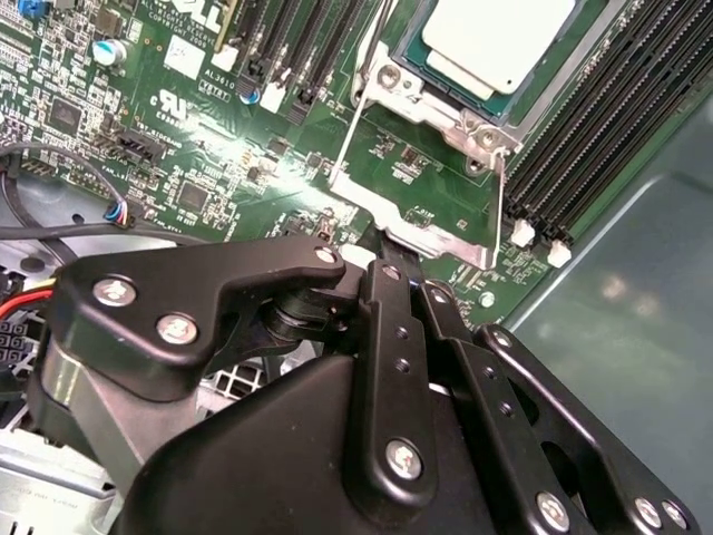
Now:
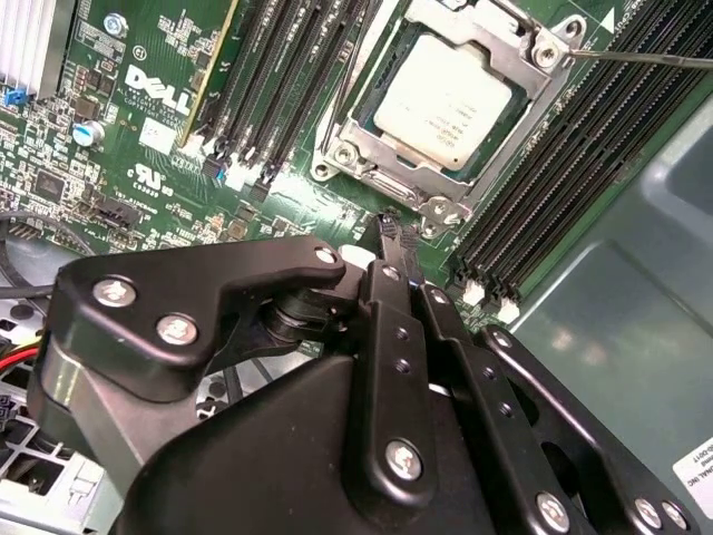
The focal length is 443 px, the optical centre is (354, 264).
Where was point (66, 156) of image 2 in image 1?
[84, 81]
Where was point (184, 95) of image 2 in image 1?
[214, 8]
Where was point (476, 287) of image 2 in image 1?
[525, 226]
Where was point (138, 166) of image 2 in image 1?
[162, 93]
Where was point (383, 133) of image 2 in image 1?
[432, 50]
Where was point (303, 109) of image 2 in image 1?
[345, 25]
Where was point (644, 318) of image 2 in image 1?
out of view
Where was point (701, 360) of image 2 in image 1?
out of view
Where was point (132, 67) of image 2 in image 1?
out of view
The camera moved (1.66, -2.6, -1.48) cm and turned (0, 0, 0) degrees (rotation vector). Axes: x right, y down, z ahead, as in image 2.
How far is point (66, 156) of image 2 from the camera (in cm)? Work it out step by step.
In image 1: (84, 81)
Lens distortion: small
Corrected for the turn = (84, 81) rotated by (0, 0, 0) degrees = (84, 81)
Parallax in y = 81 - 156 = -75 px
Pixels from centre = 81 - 264 = -183 px
Depth = (focal length * move down - pixels from centre * move ahead) / parallax = (443 * (-2.6) - (-183) * (-1.48)) / (-75) = (-1151.8 - 270.84) / (-75) = -1422.64 / (-75) = 19.0 cm
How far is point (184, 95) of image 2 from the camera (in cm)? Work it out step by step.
In image 1: (214, 8)
Lens distortion: small
Corrected for the turn = (214, 8) rotated by (0, 0, 0) degrees = (214, 8)
Parallax in y = 8 - 95 = -87 px
Pixels from centre = 8 - 264 = -256 px
Depth = (focal length * move down - pixels from centre * move ahead) / parallax = (443 * (-2.6) - (-256) * (-1.48)) / (-87) = (-1151.8 - 378.88) / (-87) = -1530.68 / (-87) = 17.6 cm
